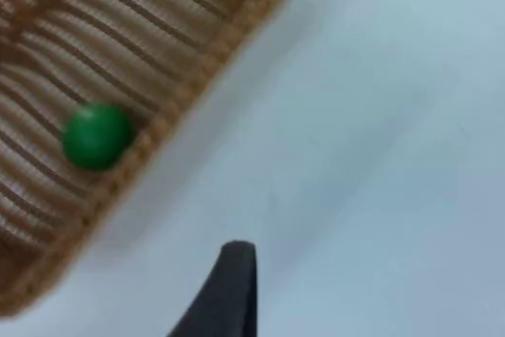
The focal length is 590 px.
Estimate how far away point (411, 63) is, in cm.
50.7
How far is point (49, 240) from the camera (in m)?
0.468
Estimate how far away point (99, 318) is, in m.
0.445
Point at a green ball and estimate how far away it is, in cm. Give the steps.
Position in the image: (97, 136)
Opposite edges: (74, 163), (119, 108)
Apparent span = sqrt((119 - 74)^2 + (163 - 108)^2) = 71 px
Physical span ≈ 5.6 cm
Depth = focal length * physical span / apparent span = 590 * 5.6 / 71 = 46.5 cm
